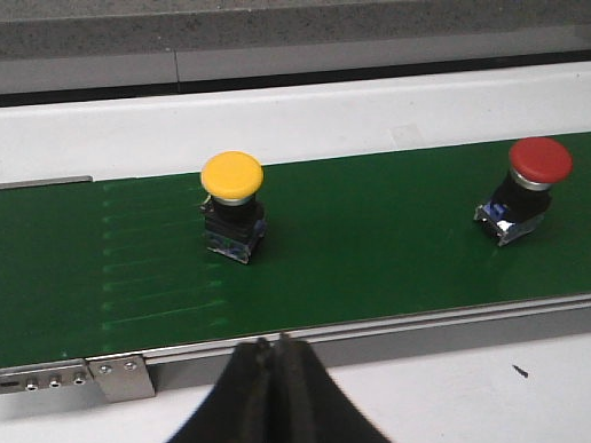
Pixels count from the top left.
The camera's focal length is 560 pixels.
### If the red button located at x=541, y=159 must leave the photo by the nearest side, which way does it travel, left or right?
right

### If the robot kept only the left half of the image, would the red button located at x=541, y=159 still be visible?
no

